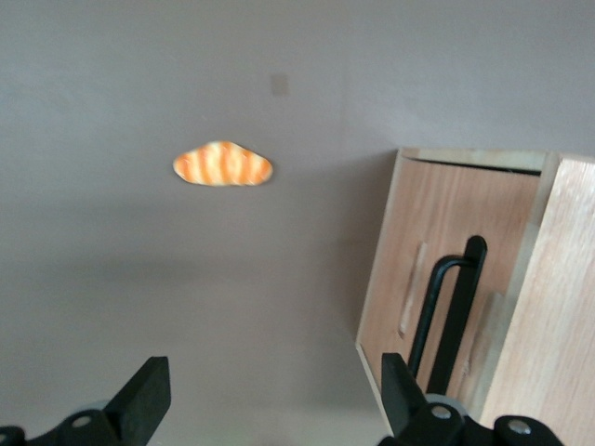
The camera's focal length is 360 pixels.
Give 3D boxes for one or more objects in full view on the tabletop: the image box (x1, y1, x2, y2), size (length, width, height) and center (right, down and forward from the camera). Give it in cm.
1. orange striped bread: [173, 141, 272, 186], [13.4, 5.9, 3.6], [-10.6, -8.6, 52.3] cm

